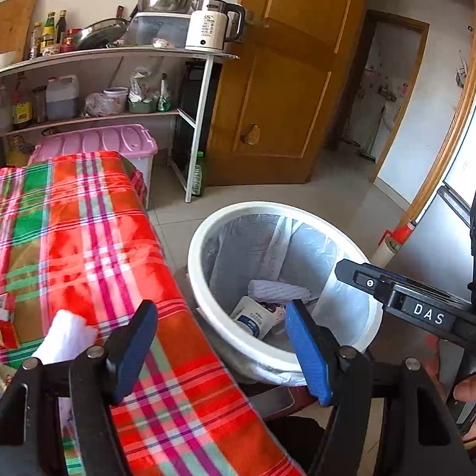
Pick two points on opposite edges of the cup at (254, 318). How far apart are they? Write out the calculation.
True size ≈ 6.0 cm
Edges: (236, 306), (270, 329)
Size in the image = √((270 - 236)² + (329 - 306)²) = 41 px
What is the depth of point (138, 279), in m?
0.207
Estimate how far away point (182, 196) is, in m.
1.212
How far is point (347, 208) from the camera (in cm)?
152.9
